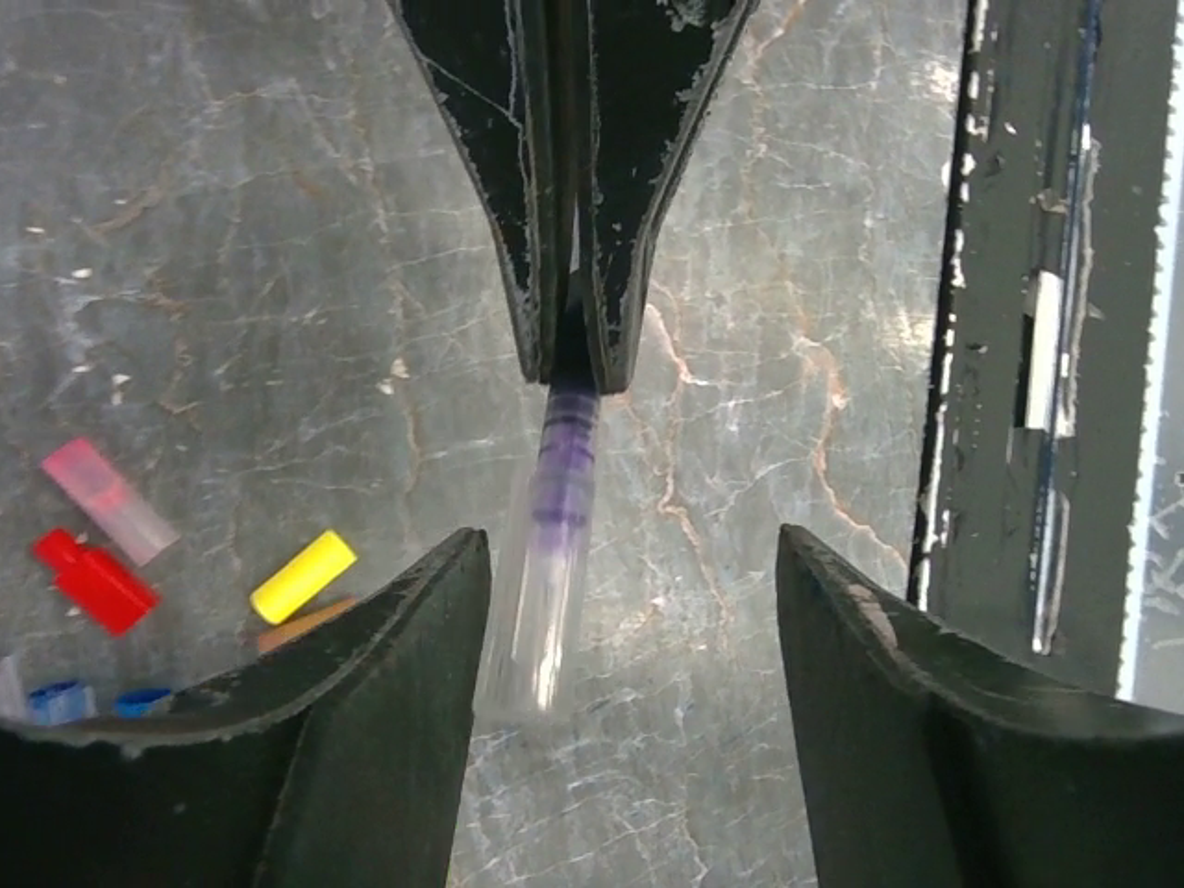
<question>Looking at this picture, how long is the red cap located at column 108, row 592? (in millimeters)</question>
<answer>About 34 mm</answer>
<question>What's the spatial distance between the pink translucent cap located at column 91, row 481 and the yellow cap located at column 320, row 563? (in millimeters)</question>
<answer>About 65 mm</answer>
